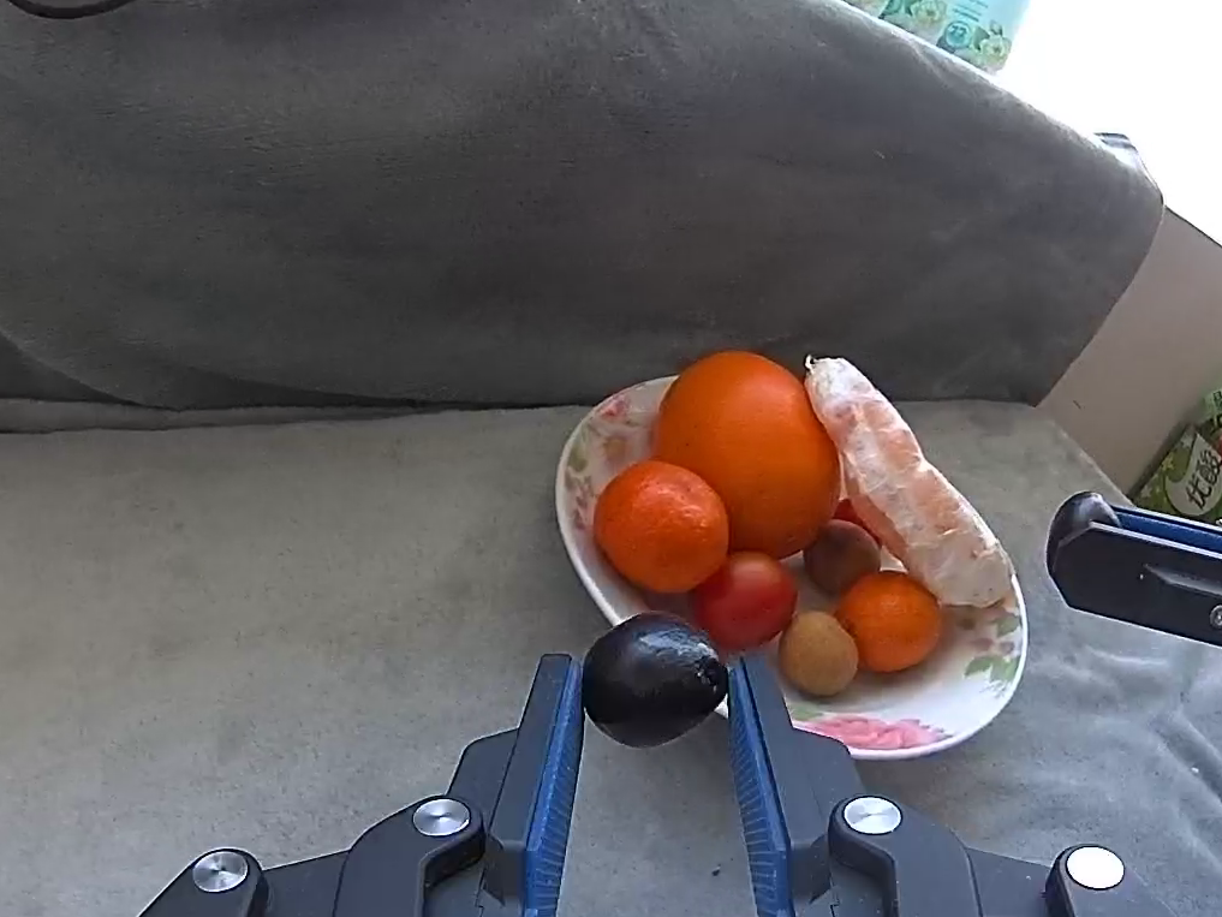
Operator: Please report the distance between the lens and the floral plate at [927, 709]. In centimetres, please.
Robot: 21.8 cm
Operator: Jaw opening for the peeled pomelo segment at [907, 504], in centimetres?
Robot: 2.9 cm
Operator: i need the depth for the peeled pomelo segment at [907, 504]
In centimetres, please.
Robot: 22.4 cm
